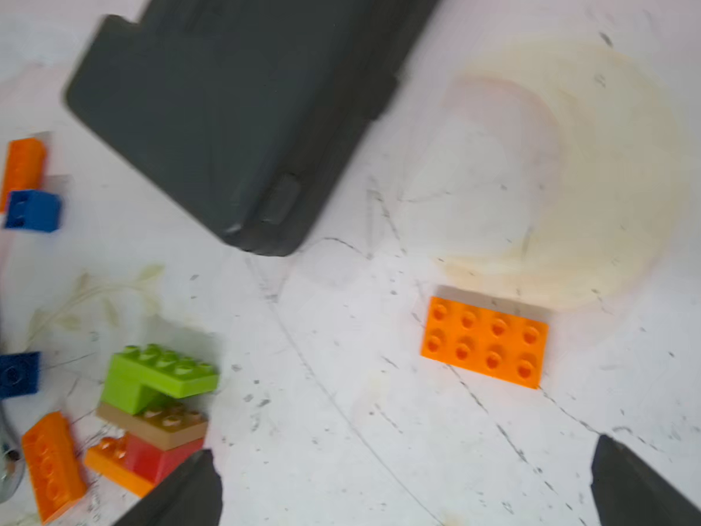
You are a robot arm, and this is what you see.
Assuming the lens faces north, is the orange brick near (484, 341) east or west of the small blue lego brick near (5, 372)?
A. east B. west

A

Relative to the small blue lego brick near (5, 372), does the orange brick near (484, 341) belong to the background or the foreground of the shot?
A. the background B. the foreground

B

The arm nudges the green brick near (153, 372) directly toward the small blue lego brick near (5, 372). In which image direction does the green brick near (153, 372) move, right or left?
A. right B. left

B

In normalised coordinates running from -1 at the right edge to +1 at the left edge, is the green brick near (153, 372)'s horizontal coordinate negative or positive?
A. negative B. positive

B

If a function returns true when its first argument is farther from the camera, does `check(the small blue lego brick near (5, 372), the orange brick near (484, 341))` return true?
A. yes B. no

A

